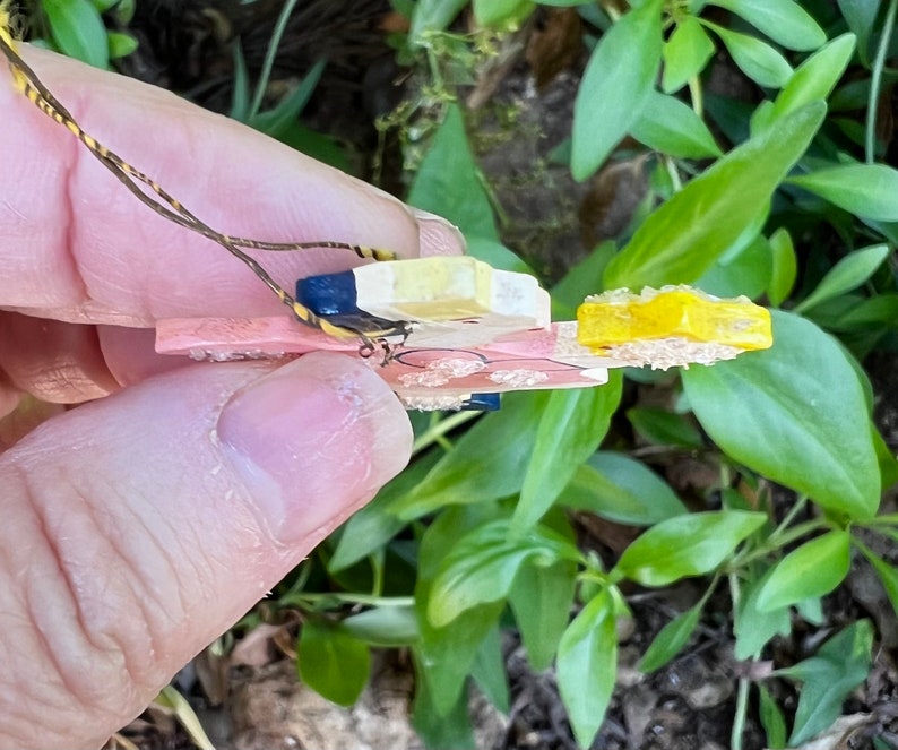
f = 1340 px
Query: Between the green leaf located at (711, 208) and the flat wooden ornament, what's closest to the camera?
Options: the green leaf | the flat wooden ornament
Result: the flat wooden ornament
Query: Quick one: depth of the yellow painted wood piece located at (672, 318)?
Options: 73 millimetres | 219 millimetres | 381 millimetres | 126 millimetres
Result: 126 millimetres
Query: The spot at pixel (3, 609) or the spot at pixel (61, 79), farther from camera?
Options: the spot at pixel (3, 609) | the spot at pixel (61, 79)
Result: the spot at pixel (61, 79)
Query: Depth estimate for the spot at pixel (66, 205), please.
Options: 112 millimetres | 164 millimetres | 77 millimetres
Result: 164 millimetres
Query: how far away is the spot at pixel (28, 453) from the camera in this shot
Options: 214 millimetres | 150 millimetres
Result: 150 millimetres
